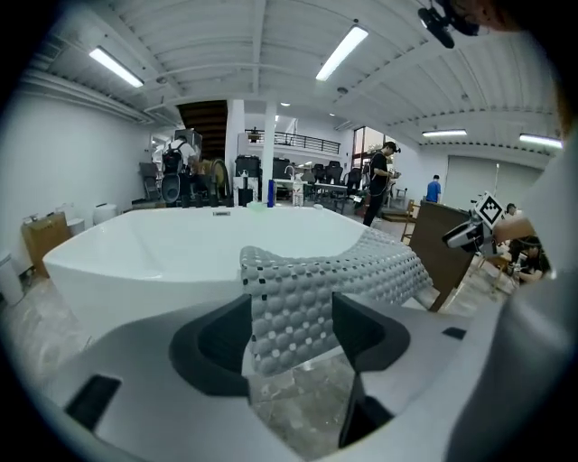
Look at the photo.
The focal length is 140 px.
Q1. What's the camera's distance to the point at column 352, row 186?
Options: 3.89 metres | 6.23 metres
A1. 3.89 metres

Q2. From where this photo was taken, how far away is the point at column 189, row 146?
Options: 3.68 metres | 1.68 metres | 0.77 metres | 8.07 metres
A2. 1.68 metres

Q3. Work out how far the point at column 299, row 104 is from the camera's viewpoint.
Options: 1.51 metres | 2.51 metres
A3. 2.51 metres

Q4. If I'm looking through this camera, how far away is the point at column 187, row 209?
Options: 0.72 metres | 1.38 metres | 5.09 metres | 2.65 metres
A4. 0.72 metres

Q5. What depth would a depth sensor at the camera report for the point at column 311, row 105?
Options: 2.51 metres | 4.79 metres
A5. 2.51 metres

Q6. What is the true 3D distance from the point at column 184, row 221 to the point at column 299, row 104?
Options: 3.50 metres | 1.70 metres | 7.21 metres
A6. 3.50 metres

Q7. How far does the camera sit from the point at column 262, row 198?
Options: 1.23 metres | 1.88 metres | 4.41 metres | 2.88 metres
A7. 2.88 metres

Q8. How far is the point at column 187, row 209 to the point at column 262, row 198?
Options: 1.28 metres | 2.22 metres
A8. 2.22 metres

